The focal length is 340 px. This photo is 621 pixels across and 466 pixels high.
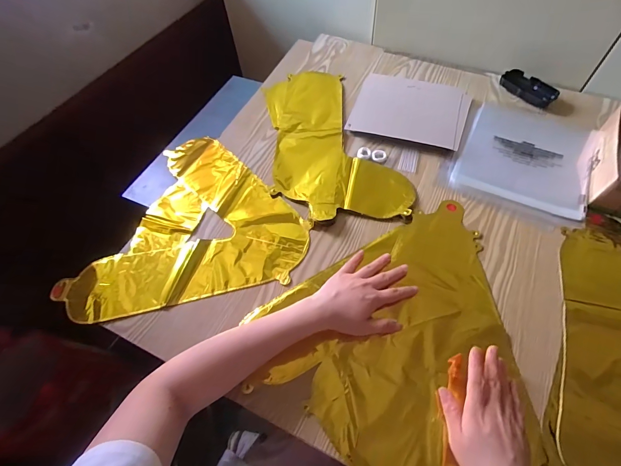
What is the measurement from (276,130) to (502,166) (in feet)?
1.399

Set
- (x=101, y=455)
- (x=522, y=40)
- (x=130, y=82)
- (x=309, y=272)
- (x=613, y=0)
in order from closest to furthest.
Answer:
1. (x=101, y=455)
2. (x=309, y=272)
3. (x=613, y=0)
4. (x=522, y=40)
5. (x=130, y=82)

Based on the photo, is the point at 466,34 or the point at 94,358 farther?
the point at 94,358

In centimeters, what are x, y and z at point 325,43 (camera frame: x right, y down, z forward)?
(3.6, -46.3, 82.0)

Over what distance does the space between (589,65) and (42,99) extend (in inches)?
48.81

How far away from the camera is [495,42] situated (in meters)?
0.705

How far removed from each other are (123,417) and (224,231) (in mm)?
294

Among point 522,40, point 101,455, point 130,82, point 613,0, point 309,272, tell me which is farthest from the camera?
point 130,82

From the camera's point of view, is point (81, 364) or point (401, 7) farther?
point (81, 364)

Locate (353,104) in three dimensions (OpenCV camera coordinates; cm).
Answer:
(9.2, -27.5, 71.4)

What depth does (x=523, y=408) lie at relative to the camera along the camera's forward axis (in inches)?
15.64

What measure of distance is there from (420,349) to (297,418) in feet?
0.591

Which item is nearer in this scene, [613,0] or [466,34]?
[613,0]

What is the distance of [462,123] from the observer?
2.119 feet

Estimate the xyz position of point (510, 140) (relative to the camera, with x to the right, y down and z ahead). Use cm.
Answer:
(37.0, -17.0, 62.0)

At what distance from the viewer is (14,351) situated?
931mm

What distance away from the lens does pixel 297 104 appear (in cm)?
71.3

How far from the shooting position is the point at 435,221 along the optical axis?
550mm

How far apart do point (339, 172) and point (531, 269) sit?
0.339m

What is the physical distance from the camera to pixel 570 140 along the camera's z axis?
62.1 cm

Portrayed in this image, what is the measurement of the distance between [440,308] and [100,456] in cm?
41.6

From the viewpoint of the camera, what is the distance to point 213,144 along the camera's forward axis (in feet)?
2.186

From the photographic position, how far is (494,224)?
1.774ft
